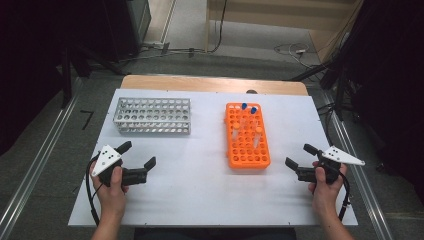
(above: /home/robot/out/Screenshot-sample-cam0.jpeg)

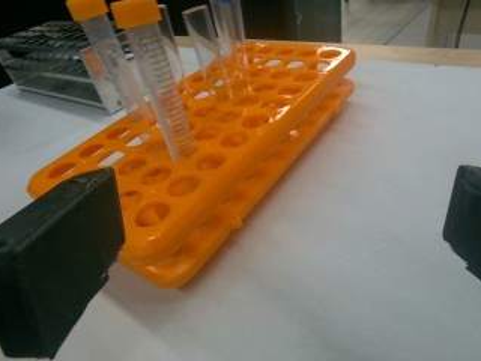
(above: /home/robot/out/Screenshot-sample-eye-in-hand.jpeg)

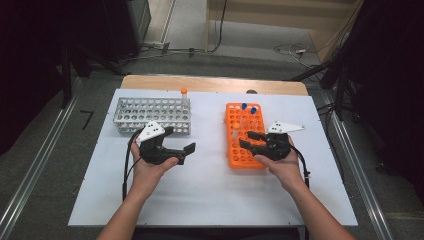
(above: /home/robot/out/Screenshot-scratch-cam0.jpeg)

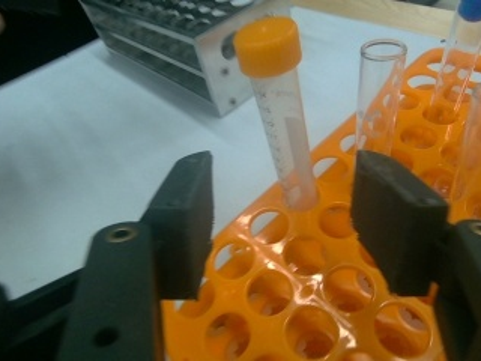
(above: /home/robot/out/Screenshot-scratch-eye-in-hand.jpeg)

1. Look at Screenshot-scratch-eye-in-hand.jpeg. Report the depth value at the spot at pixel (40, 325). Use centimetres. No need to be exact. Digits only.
6
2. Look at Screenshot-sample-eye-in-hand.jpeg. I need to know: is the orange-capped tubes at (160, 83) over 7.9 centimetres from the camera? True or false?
true
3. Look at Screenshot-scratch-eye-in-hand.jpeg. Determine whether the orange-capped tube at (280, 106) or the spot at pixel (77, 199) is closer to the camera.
orange-capped tube at (280, 106)
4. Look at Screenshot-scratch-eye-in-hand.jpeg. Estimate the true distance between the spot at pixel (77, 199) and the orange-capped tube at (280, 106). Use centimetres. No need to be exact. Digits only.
21
